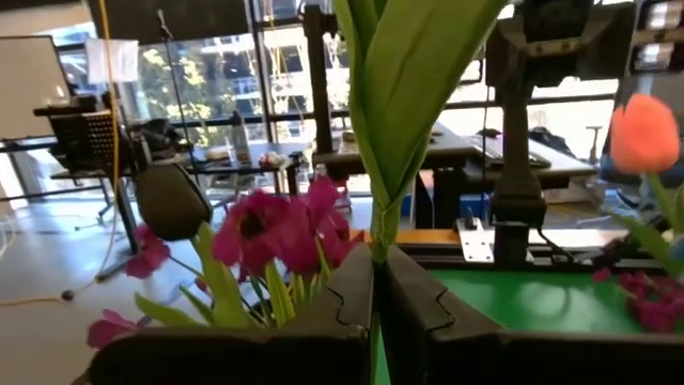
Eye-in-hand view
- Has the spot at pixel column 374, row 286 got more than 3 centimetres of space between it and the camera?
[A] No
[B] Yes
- [B]
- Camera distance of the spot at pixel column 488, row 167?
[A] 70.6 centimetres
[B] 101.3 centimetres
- [B]
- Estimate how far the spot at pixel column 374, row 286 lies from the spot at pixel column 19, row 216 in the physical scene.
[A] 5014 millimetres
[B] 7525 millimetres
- [A]
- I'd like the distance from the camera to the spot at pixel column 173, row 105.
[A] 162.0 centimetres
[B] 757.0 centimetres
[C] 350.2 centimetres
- [C]
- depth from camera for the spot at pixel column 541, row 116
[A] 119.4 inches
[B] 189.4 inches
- [A]
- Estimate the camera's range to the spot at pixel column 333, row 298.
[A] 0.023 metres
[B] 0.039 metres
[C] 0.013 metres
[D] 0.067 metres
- [D]
